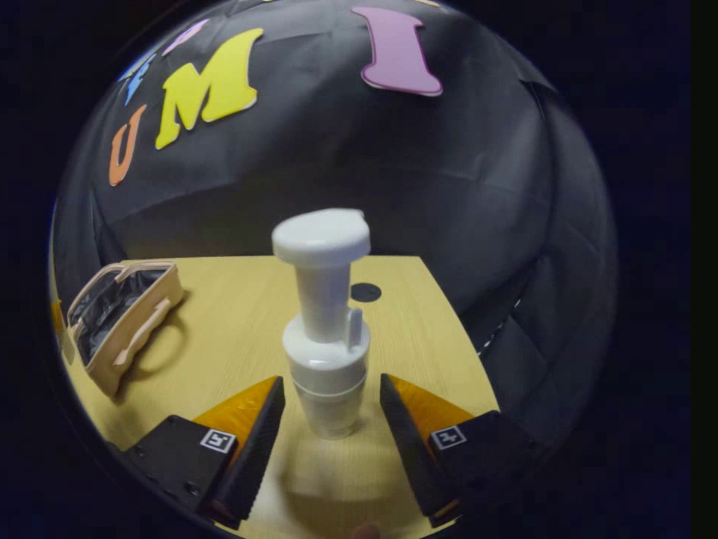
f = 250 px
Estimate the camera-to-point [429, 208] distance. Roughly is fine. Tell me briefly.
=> 55 centimeters or so.
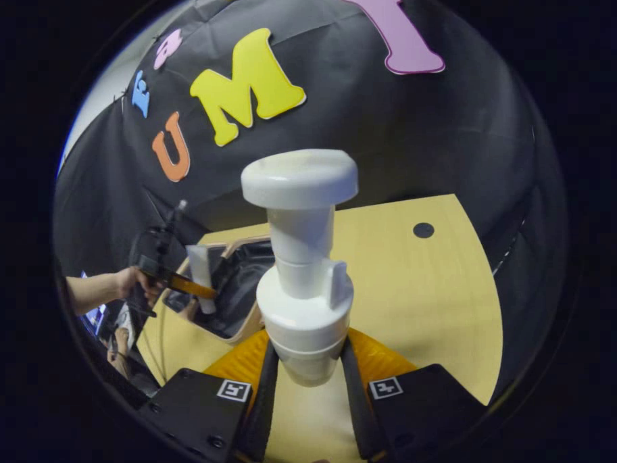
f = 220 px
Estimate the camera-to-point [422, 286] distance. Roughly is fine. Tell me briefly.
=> 41 centimeters or so.
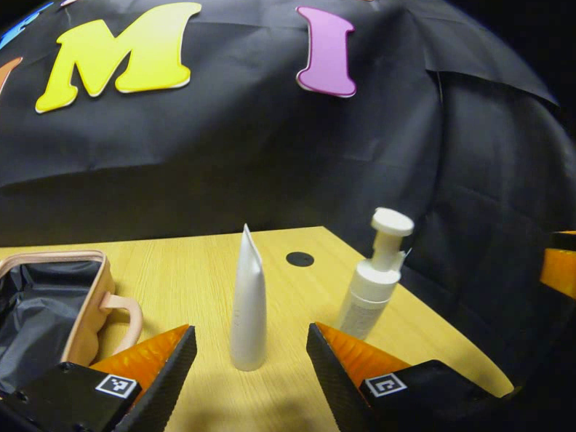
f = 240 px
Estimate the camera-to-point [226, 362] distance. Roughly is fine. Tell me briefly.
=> 19 centimeters or so.
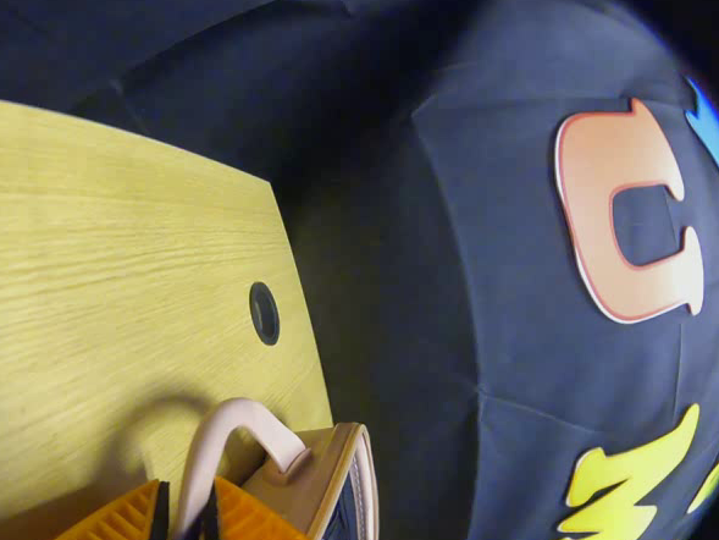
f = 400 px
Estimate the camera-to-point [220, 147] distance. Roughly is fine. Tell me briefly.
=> 36 centimeters or so.
